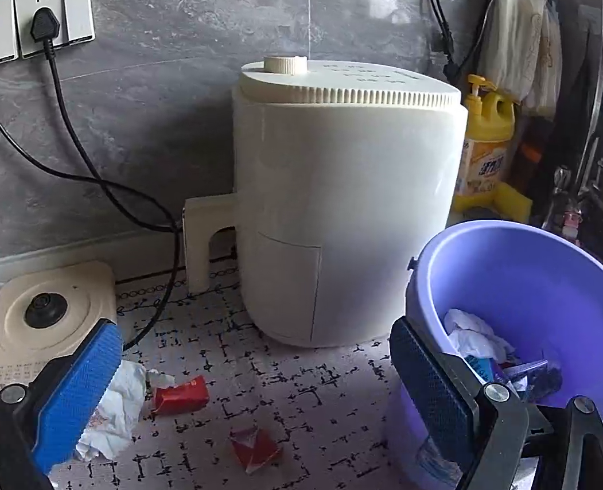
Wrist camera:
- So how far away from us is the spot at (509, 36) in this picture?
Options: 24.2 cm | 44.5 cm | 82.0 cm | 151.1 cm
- 44.5 cm
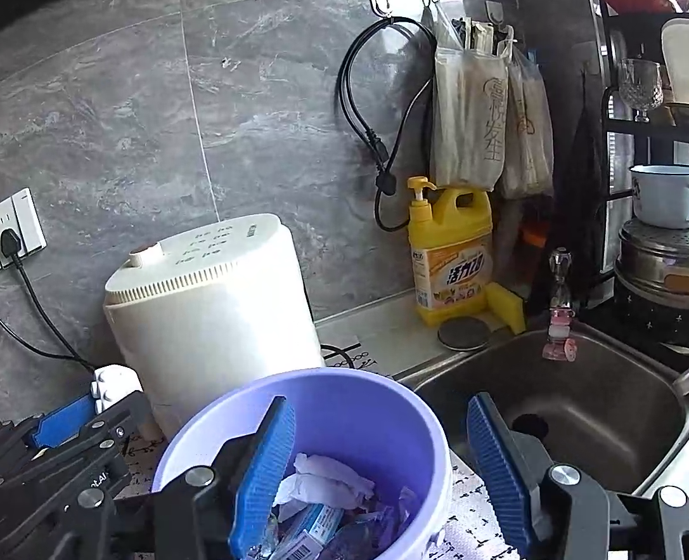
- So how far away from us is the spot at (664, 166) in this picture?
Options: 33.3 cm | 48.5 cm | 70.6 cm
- 48.5 cm
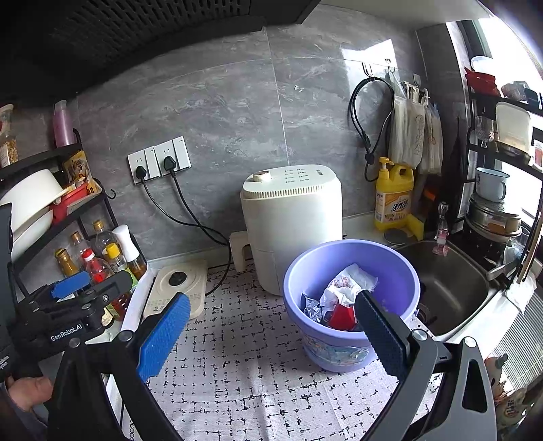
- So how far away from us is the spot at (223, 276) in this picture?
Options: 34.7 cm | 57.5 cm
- 57.5 cm
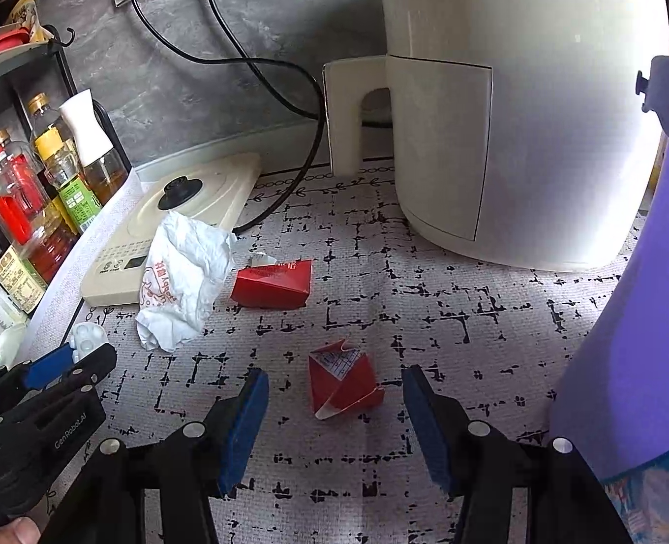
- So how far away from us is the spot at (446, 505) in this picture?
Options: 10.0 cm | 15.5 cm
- 10.0 cm
